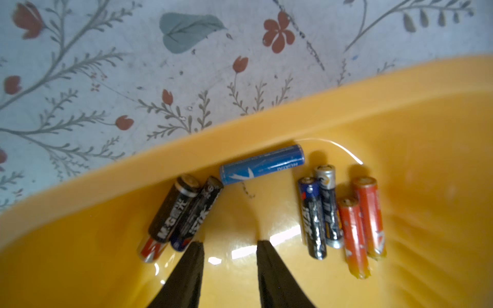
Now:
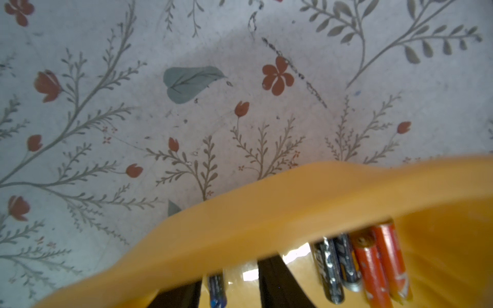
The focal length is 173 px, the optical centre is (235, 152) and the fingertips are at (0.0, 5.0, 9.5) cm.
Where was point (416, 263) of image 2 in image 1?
[393, 224]
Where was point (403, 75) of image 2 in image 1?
[399, 43]
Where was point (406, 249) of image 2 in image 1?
[385, 211]
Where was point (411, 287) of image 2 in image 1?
[386, 245]
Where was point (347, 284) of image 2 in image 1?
[330, 241]
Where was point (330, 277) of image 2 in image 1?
[315, 234]
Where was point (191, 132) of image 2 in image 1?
[187, 85]
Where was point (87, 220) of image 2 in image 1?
[71, 173]
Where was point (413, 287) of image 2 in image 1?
[388, 246]
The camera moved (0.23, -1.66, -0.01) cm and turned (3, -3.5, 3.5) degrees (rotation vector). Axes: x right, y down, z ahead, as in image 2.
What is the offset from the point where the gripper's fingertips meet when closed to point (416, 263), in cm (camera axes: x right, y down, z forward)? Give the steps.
Match in image 1: (393, 224)
Lens distortion: small
Corrected for the turn = (393, 224) rotated by (-3, 3.5, -3.5) degrees = (423, 229)
Disparity in y = 229 - 263 = -34 px
Pixels from centre = 229 - 152 = 77 px
Depth = (focal length * move down - pixels from centre * move ahead) / disparity = (173 * (-1.66) - 77 * (-0.01)) / (-34) = (-287.18 - (-0.77)) / (-34) = -286.41 / (-34) = 8.4 cm
Right of the camera ~ 8.9 cm
Down from the camera ~ 5.1 cm
From the fingertips = (right, down, depth) - fingertips = (8.9, 5.1, 8.4) - (0.0, 5.0, 9.5) = (8.9, 0.1, -1.1) cm
Would closing now pinch that exact spot? no
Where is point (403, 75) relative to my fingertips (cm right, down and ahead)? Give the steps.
Match in image 1: (399, 43)
Lens distortion: small
Corrected for the turn = (399, 43) rotated by (-3, 3.5, -3.5) degrees = (407, 39)
Disparity in y = 39 - 75 = -36 px
Pixels from centre = 39 - 152 = -113 px
Depth = (focal length * move down - pixels from centre * move ahead) / disparity = (173 * (-1.66) - (-113) * (-0.01)) / (-36) = (-287.18 - 1.13) / (-36) = -288.31 / (-36) = 8.0 cm
Right of the camera ~ 7.8 cm
Down from the camera ~ -3.3 cm
From the fingertips = (right, down, depth) - fingertips = (7.8, -3.3, 8.0) - (0.0, 5.0, 9.5) = (7.8, -8.3, -1.5) cm
Would closing now pinch that exact spot? no
